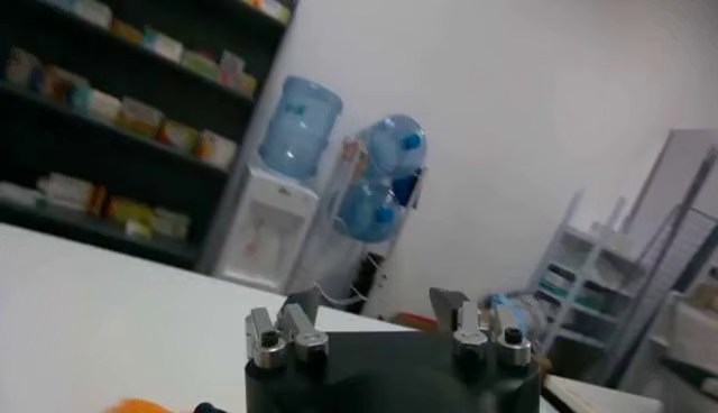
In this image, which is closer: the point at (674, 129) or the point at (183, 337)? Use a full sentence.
Of the point at (674, 129) and the point at (183, 337), the lower depth value goes to the point at (183, 337).

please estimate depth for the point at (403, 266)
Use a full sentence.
Relative to the camera, the point at (403, 266) sits at a depth of 2.21 m.

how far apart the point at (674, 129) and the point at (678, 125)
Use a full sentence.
As the crow flies, the point at (674, 129) to the point at (678, 125) is 0.17 m.

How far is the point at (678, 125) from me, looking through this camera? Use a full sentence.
Along the camera's viewing axis, the point at (678, 125) is 2.70 m out.

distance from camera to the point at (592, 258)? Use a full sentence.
The point at (592, 258) is at a depth of 2.24 m.

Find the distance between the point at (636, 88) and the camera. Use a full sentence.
The camera's distance to the point at (636, 88) comes out to 2.48 m.

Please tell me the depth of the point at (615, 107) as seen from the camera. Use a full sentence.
The point at (615, 107) is at a depth of 2.46 m.

